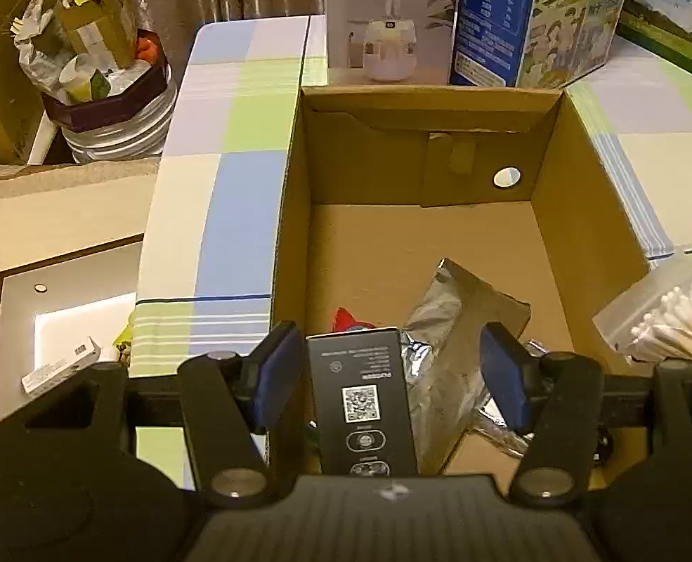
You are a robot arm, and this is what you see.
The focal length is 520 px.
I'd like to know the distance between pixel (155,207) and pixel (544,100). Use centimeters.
36.2 centimeters
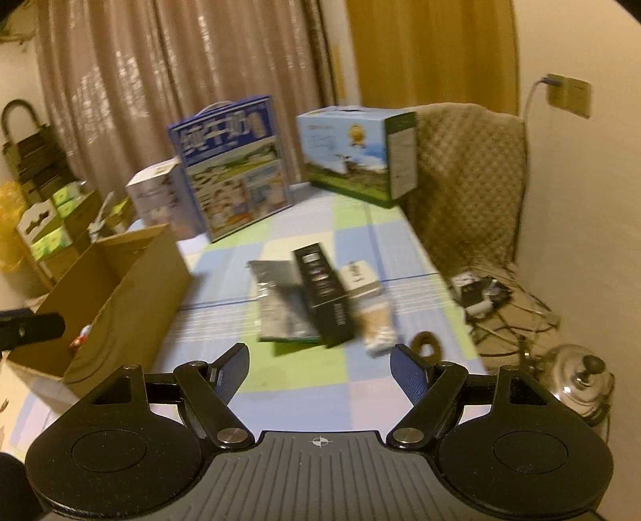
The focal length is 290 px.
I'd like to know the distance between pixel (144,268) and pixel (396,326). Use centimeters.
38.1 centimeters
